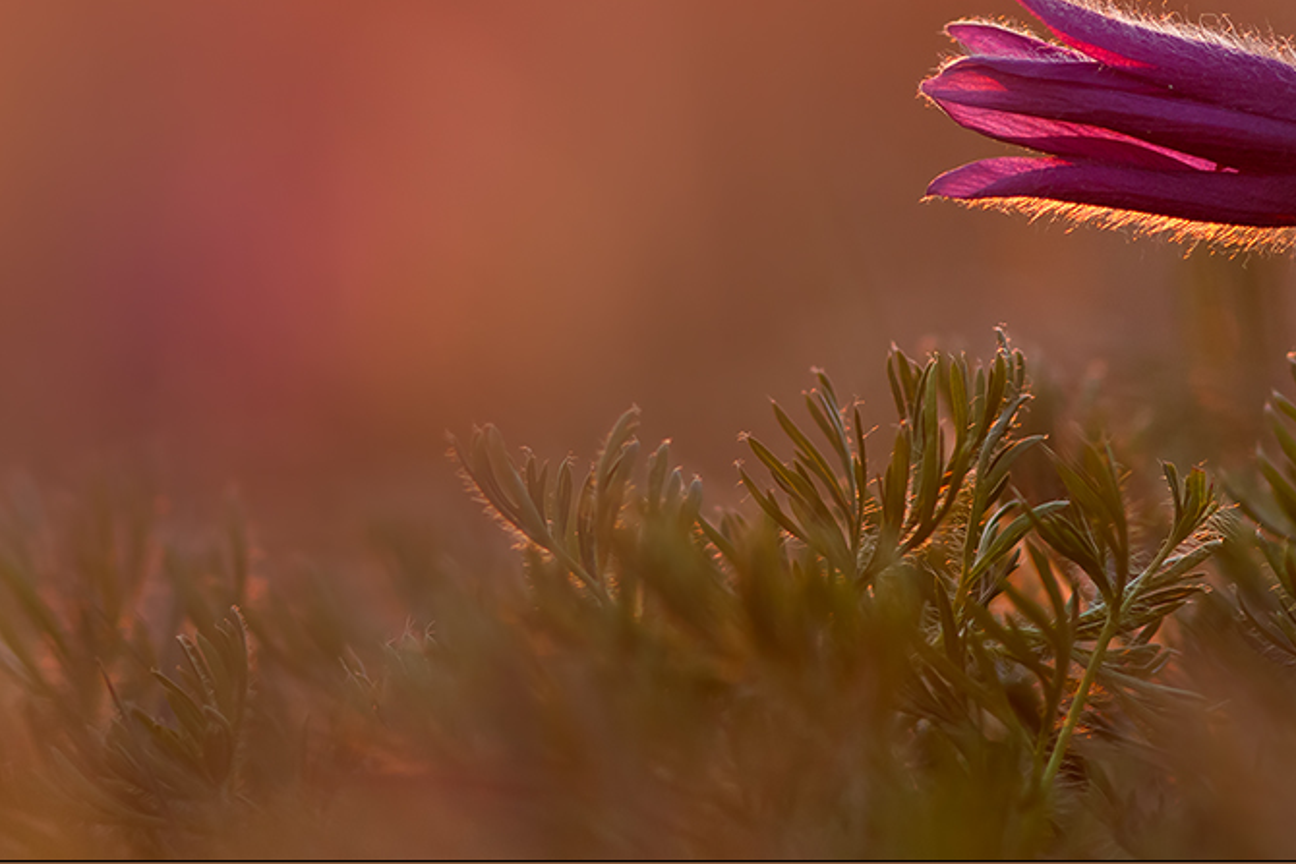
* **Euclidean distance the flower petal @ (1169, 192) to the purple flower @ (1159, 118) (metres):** 0.007
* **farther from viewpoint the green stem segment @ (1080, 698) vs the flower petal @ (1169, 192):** flower petal
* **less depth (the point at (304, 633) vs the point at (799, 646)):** point at (799, 646)
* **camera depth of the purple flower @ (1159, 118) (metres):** 0.199
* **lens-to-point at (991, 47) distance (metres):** 0.202
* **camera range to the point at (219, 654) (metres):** 0.178
